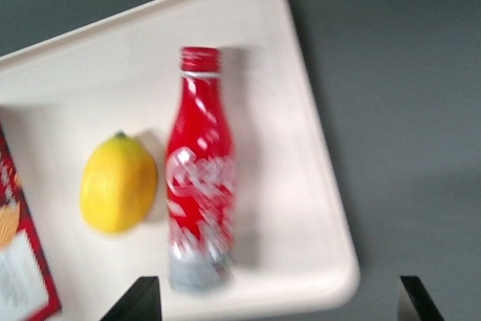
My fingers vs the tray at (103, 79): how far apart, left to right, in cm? Estimate: 16.2 cm left.
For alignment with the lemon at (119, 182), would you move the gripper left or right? Left.
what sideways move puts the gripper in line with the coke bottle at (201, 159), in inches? Roughly 2.5 in left.
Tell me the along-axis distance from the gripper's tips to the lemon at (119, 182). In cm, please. 15.9 cm in the pointing direction.
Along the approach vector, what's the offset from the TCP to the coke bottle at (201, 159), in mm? About 144 mm.
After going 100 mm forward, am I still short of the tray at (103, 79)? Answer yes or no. Yes.
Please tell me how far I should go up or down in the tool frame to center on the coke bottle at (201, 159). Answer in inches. Go 1.0 in up.
